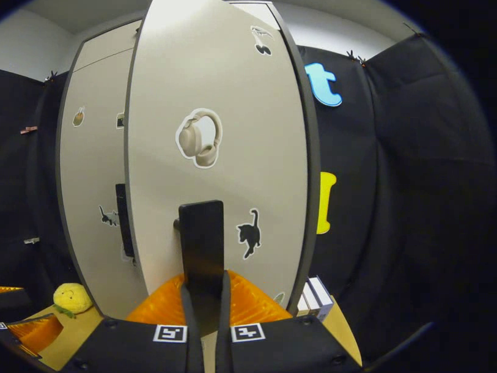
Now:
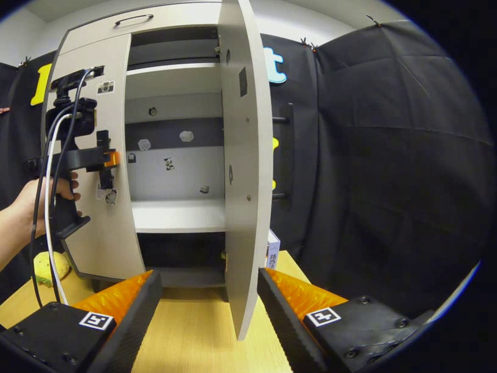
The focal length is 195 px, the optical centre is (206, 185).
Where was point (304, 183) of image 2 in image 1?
[358, 225]
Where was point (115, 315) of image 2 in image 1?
on the gripper
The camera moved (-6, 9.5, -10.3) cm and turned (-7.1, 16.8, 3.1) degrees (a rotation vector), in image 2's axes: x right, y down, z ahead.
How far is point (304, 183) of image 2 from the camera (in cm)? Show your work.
Match in image 1: (358, 225)
Lens distortion: too large to triangulate
Estimated depth ≈ 101.0 cm
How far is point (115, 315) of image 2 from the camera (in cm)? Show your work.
Match in image 1: it moves with the camera, so can't triangulate
Estimated depth ≈ 7.5 cm
